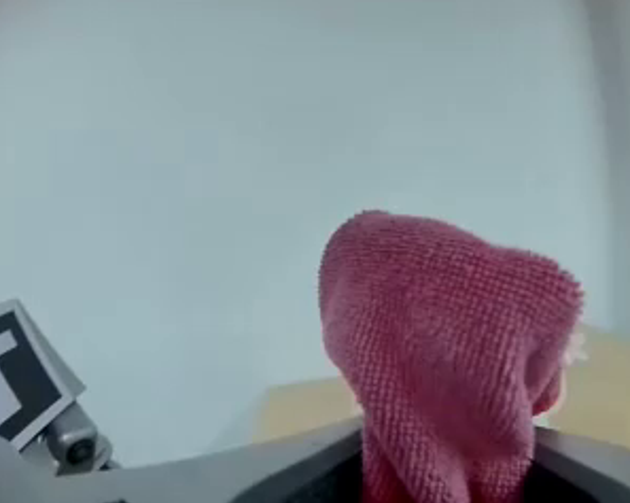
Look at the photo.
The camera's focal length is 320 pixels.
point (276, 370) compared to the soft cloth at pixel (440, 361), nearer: The soft cloth at pixel (440, 361).
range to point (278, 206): 0.855 m.
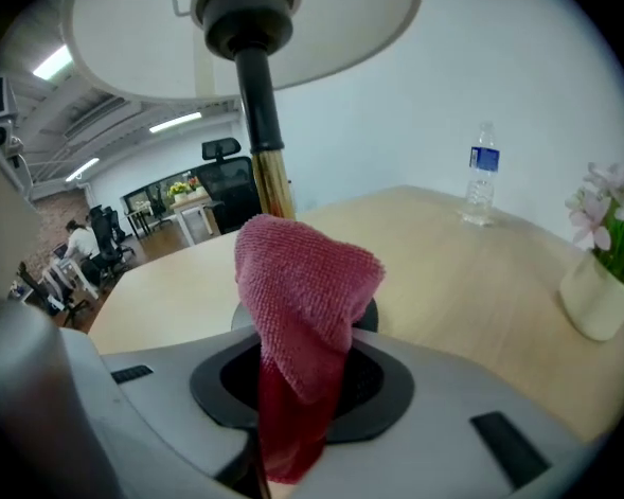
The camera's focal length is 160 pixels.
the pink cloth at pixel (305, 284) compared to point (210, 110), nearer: The pink cloth at pixel (305, 284).
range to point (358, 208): 0.434 m.
